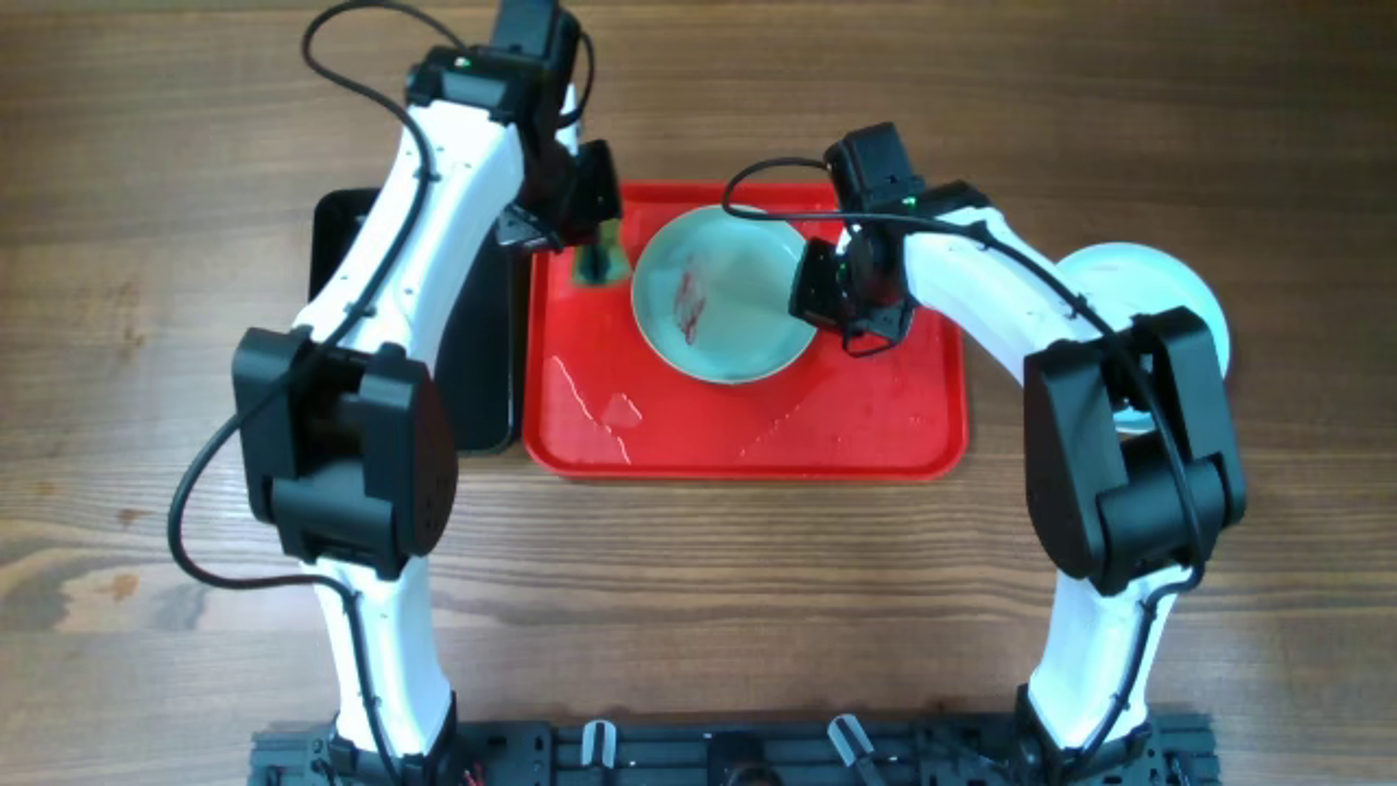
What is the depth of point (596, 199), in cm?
76.6
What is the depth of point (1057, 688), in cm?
65.5
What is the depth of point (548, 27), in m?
0.668
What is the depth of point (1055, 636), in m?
0.635
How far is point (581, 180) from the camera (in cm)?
75.8
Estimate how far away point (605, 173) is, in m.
0.769
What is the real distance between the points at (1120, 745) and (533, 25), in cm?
62.4
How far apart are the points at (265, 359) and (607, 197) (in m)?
0.346
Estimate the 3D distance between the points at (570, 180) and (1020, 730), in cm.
51.4
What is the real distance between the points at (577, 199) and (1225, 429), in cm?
46.9
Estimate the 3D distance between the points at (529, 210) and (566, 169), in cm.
4.4
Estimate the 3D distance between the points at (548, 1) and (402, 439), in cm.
34.2
